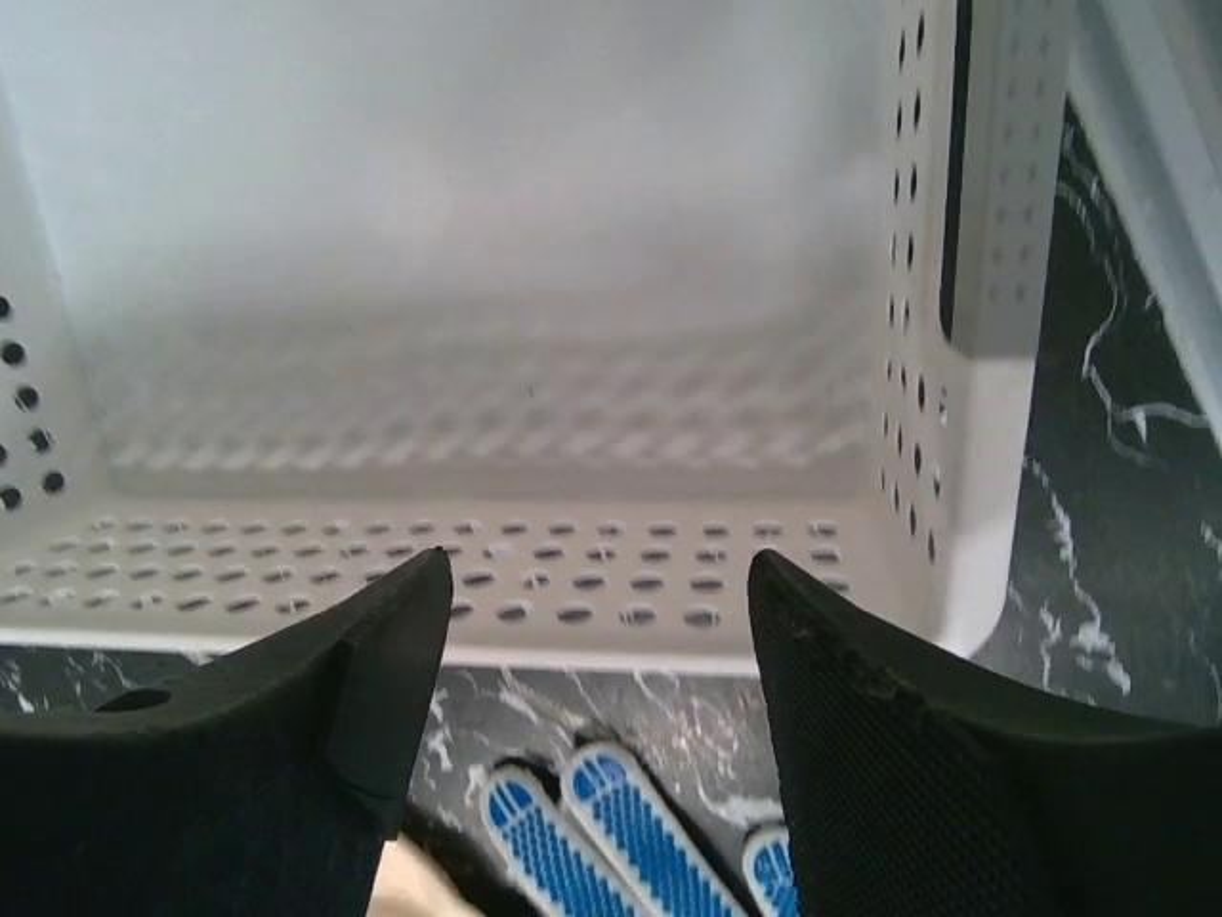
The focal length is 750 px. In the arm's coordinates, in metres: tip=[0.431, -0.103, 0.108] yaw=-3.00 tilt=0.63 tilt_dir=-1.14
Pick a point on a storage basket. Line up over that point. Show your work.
Storage basket: pixel (298, 354)
Spot straight below the gripper: (661, 459)
Error right in the image ~ -0.117 m
Error up in the image ~ 0.029 m
Image right, in the arm's axes = (cos(yaw), sin(yaw)) = (cos(-3.00), sin(-3.00)) = (-0.990, -0.141)
Image up, in the arm's axes = (-sin(yaw), cos(yaw)) = (0.141, -0.990)
Move = error right * image right + error up * image up = -0.117 * (-0.990, -0.141) + 0.029 * (0.141, -0.990) = (0.120, -0.012) m
Goal = tip + move = (0.431, -0.103) + (0.120, -0.012) = (0.551, -0.115) m
Distance to move = sqrt(0.120**2 + (-0.012)**2) = 0.121 m
Lined up already (within 0.02 m)? 0.121 >= 0.02, so no
